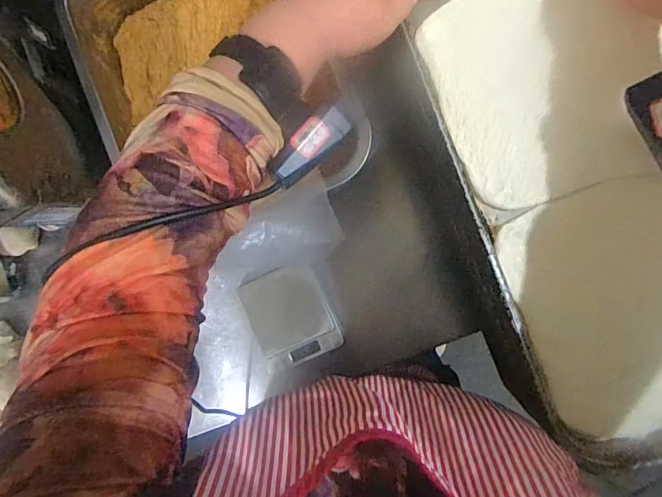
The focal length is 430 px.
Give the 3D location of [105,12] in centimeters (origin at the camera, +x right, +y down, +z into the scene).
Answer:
(-27.2, -28.5, 51.4)

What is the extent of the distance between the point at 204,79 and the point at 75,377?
0.628 feet

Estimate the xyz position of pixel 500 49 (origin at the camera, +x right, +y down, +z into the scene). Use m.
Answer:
(0.148, -0.173, 0.373)

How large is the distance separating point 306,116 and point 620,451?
1.180ft

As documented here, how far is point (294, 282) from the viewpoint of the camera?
1.865 feet

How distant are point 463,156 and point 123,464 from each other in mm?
327

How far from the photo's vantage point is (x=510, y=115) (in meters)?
0.369

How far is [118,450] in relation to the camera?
0.680ft

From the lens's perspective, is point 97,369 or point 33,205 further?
point 33,205

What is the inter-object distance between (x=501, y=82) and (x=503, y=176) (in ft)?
0.273

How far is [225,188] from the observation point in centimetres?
28.2

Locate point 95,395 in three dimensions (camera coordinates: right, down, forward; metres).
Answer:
(-0.117, 0.073, 0.213)

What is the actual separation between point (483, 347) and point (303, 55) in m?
0.396

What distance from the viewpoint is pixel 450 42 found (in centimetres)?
37.6

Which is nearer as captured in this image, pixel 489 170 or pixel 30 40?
pixel 489 170

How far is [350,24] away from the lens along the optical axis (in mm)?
315

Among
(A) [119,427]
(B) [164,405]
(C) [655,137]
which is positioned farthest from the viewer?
(C) [655,137]

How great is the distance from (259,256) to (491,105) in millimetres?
331

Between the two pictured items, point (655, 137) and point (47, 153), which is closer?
point (655, 137)

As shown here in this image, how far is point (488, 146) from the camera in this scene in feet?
1.213

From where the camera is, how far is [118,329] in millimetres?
232

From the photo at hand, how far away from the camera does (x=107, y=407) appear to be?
212 mm

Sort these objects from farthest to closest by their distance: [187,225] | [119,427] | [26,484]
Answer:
[187,225] > [119,427] > [26,484]
